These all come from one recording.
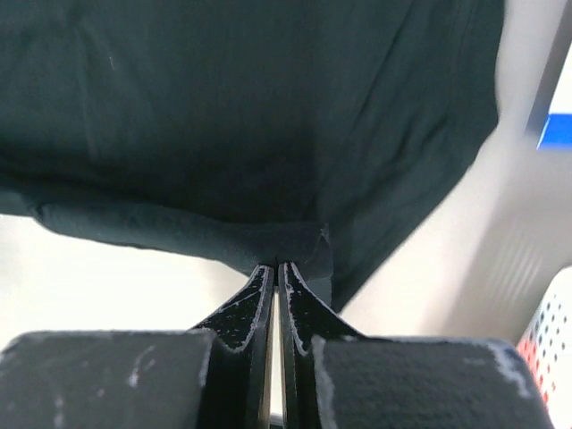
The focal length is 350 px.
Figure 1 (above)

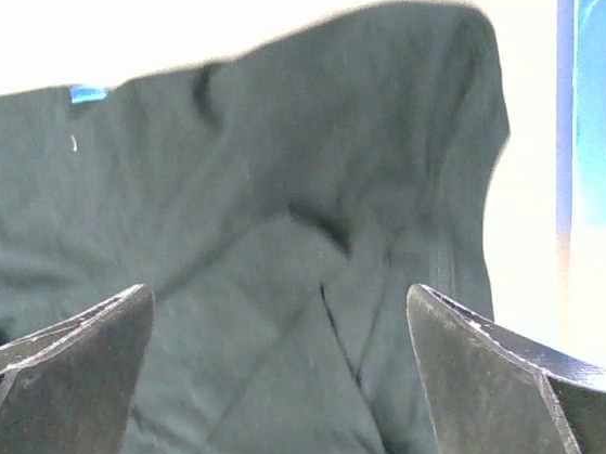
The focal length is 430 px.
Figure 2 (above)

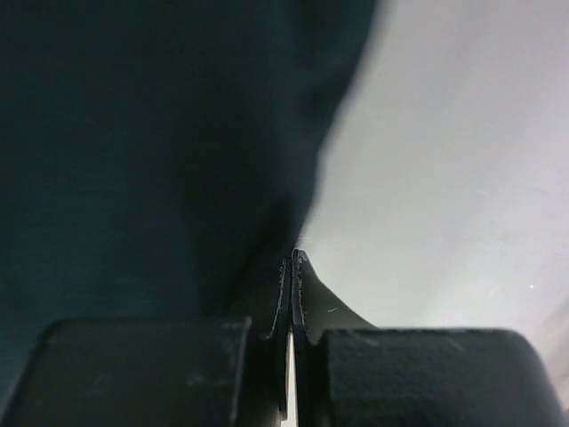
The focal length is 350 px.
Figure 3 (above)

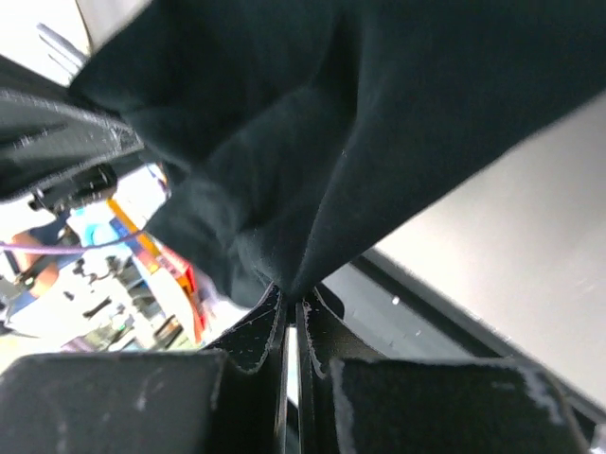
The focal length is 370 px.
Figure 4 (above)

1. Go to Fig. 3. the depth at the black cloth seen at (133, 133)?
Its depth is about 10.2 cm.
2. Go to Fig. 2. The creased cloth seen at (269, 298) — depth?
Depth: 24.7 cm.
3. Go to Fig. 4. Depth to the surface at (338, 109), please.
The depth is 19.2 cm.
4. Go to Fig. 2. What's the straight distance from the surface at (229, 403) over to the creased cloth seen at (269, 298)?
Around 7.8 cm, point to point.
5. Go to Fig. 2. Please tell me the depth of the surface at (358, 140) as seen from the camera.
21.9 cm, roughly.
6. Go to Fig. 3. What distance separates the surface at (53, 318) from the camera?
The depth is 12.6 cm.
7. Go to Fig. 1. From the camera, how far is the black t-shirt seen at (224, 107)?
Maybe 24.8 cm.
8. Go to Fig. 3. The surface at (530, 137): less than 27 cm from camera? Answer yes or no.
yes
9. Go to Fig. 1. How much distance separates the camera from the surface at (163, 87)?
It's roughly 24.8 cm from the lens.
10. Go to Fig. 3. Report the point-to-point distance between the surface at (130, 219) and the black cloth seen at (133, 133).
Roughly 2.9 cm.
